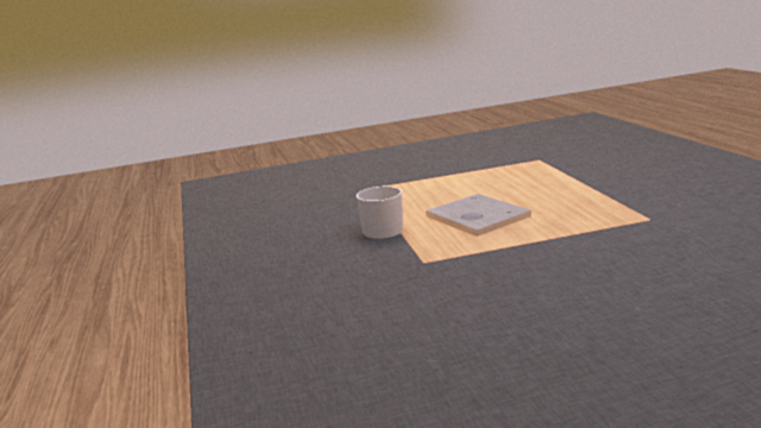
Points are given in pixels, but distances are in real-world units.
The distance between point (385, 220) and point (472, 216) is 5.7 inches.
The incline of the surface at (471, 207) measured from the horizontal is 1 deg.
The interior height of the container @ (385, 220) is 2.3 inches.
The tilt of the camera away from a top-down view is 70 deg.
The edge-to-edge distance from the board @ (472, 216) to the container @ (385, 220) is 2.0 inches.
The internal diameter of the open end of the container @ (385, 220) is 2.6 inches.
